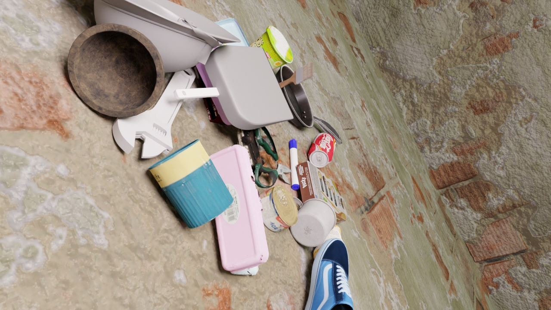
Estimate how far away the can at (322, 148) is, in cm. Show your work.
Opposite edges: (327, 132), (317, 167)
Physical size ≈ 9.8 cm
Apparent size = √((327 − 317)² + (167 − 132)²) = 36 px
Focal length ≈ 390 px
Depth = focal length × physical size / apparent size = 390 × 9.8 / 36 = 106.2 cm
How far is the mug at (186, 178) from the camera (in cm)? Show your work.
Opposite edges: (173, 152), (213, 219)
Physical size ≈ 11.6 cm
Apparent size = √((213 − 173)² + (219 − 152)²) = 78 px
Depth = focal length × physical size / apparent size = 390 × 11.6 / 78 = 58.0 cm
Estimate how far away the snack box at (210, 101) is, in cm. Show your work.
Opposite edges: (192, 68), (221, 124)
Physical size ≈ 12.5 cm
Apparent size = √((221 − 192)² + (124 − 68)²) = 63 px
Depth = focal length × physical size / apparent size = 390 × 12.5 / 63 = 77.4 cm
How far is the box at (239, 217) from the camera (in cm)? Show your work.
Opposite edges: (228, 146), (247, 274)
Physical size ≈ 21.6 cm
Apparent size = √((247 − 228)² + (274 − 146)²) = 129 px
Depth = focal length × physical size / apparent size = 390 × 21.6 / 129 = 65.3 cm
